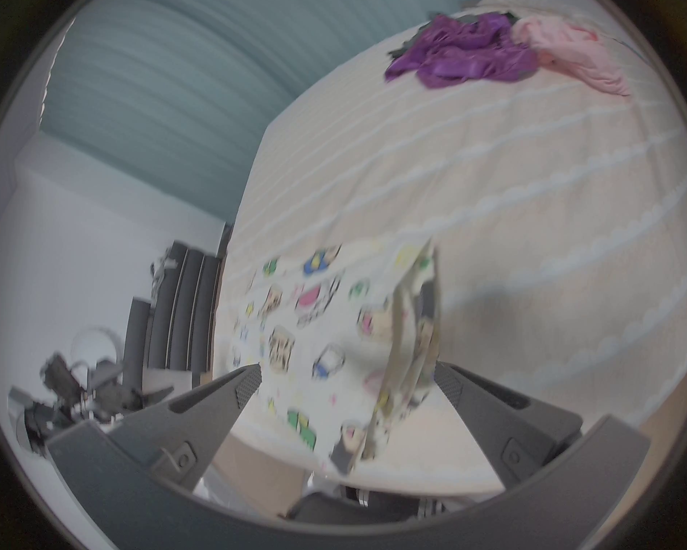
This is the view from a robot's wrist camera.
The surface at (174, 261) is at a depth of 1.36 meters.
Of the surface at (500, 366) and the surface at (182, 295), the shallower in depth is the surface at (500, 366).
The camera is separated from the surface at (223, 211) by 1.83 meters.
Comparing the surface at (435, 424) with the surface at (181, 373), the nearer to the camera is the surface at (435, 424).
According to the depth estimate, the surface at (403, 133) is 0.23 meters from the camera.
